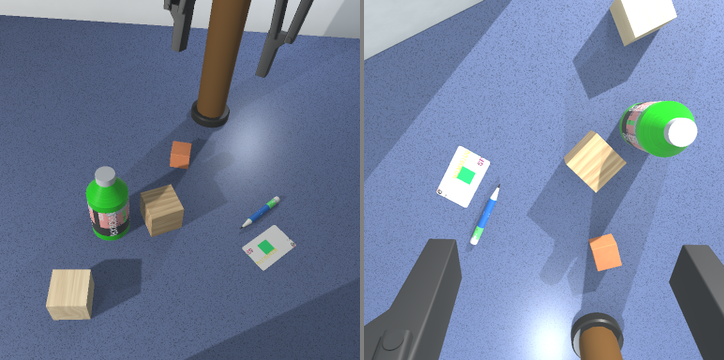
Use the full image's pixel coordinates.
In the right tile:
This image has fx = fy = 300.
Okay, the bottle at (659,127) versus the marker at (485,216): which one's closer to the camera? the bottle
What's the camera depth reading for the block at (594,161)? ~40.5cm
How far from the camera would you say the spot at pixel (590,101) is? ~44.4cm
